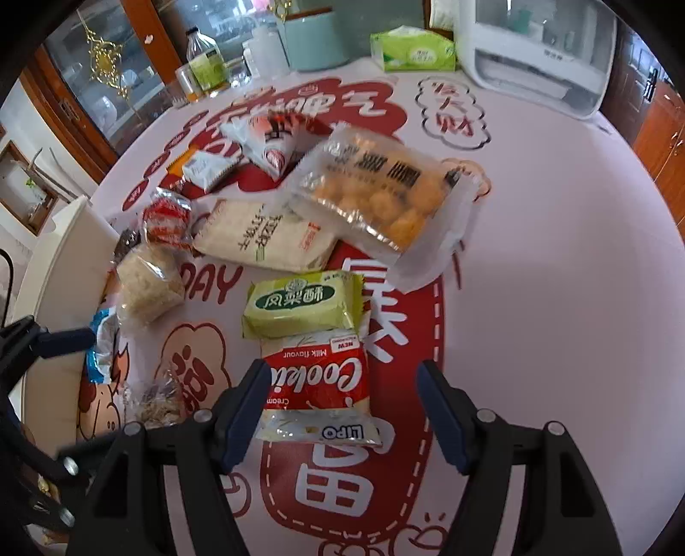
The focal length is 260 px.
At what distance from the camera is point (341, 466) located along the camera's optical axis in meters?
0.123

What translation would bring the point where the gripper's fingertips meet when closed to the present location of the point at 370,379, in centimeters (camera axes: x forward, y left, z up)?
(1.2, -1.4, -1.1)

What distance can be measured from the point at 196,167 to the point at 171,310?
16.7 centimetres

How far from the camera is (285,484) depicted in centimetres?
12.2

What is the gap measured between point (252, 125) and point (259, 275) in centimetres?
12.6

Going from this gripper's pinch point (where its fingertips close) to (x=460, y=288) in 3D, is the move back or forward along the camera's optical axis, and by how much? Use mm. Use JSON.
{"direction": "forward", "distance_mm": 24}

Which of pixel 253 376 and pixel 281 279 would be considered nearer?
pixel 253 376

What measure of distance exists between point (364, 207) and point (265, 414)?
0.125 m

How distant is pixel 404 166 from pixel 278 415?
6.20 inches

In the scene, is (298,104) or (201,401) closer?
(201,401)

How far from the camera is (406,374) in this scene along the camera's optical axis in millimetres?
139

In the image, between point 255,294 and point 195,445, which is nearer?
point 195,445

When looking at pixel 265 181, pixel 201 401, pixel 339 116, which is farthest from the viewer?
pixel 339 116

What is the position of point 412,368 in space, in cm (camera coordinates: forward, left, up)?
(14.0, -3.9, -4.2)

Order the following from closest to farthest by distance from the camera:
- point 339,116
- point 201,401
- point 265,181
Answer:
point 201,401 → point 265,181 → point 339,116

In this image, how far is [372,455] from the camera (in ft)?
0.405

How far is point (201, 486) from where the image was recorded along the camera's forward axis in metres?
0.045

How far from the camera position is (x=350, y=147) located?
0.151 metres

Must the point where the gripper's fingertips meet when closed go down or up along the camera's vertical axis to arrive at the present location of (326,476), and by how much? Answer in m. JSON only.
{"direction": "down", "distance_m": 0.066}

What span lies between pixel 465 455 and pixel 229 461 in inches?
2.79

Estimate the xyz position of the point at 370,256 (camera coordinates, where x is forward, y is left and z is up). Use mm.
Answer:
(172, -18, 25)

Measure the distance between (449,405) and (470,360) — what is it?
0.213 feet

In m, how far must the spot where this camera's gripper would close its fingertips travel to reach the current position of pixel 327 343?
0.016

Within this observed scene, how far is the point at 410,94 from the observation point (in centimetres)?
26.7

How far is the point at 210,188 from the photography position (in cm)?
22.6

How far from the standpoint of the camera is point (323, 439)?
0.118 metres

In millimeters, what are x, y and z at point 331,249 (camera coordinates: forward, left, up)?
(171, 8, 30)
